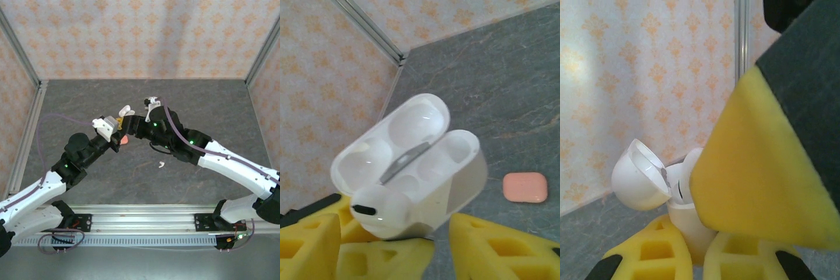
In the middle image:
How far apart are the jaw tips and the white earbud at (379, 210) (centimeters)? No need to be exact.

approx. 1 cm

